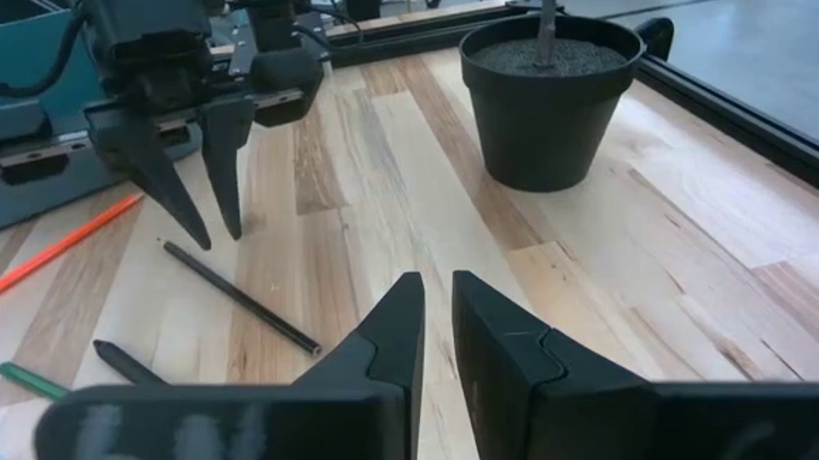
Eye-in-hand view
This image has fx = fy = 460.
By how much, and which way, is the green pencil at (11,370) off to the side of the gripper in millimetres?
I need to move sideways to line up with the green pencil at (11,370), and the move is 228 mm to the left.

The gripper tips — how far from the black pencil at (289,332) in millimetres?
Right now, the black pencil at (289,332) is 180 mm from the gripper tips.

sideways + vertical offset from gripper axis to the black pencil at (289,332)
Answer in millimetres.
The in-plane displacement from the gripper axis to the black pencil at (289,332) amounts to 71 mm to the left and 105 mm down.

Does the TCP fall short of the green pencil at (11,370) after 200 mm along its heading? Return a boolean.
false

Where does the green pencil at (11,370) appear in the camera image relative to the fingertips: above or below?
In the camera image, the green pencil at (11,370) is below the fingertips.

